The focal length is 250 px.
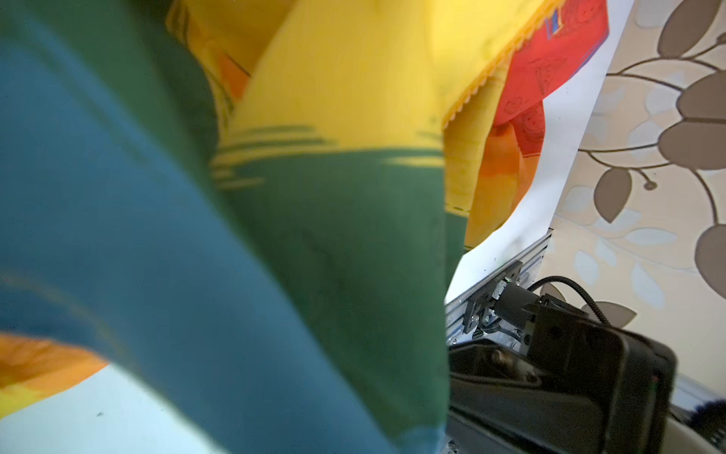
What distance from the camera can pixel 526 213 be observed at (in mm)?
445

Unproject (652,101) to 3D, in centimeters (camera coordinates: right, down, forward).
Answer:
(55.7, -22.5, 48.6)

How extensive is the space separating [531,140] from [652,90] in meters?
0.528

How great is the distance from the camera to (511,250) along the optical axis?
1.517 ft

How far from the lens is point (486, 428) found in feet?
0.330

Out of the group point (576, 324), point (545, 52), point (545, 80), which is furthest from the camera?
point (545, 80)

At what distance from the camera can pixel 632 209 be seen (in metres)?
0.534

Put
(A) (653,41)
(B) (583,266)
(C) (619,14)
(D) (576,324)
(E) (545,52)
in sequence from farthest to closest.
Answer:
(B) (583,266), (A) (653,41), (C) (619,14), (E) (545,52), (D) (576,324)

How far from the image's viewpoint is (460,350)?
0.442ft

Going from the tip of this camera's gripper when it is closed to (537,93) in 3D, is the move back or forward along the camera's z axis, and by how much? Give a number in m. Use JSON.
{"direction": "forward", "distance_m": 0.084}

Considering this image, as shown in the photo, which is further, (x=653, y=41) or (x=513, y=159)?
(x=653, y=41)

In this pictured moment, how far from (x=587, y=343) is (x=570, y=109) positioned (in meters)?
0.444

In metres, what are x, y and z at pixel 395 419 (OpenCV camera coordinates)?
(0.008, 0.044, 0.062)

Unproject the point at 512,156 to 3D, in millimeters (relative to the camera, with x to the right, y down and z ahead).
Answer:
(113, -49, 190)

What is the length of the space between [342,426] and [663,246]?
29.85 inches

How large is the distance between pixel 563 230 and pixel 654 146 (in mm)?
219

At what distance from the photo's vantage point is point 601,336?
0.354 feet

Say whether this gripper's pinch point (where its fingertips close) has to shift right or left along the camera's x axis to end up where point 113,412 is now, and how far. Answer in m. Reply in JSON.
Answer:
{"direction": "left", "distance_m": 0.123}

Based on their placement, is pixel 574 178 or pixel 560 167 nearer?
pixel 560 167

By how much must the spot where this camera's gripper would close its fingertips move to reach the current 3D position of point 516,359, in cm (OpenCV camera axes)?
(7.4, 0.9, 2.7)

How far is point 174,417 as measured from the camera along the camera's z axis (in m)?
0.148

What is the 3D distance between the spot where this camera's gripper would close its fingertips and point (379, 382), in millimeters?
33

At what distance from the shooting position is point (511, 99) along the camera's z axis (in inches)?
6.83

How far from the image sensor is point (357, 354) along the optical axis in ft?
0.215

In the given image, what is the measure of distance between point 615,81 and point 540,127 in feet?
1.711

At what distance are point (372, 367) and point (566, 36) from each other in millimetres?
181

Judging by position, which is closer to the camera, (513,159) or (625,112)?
(513,159)
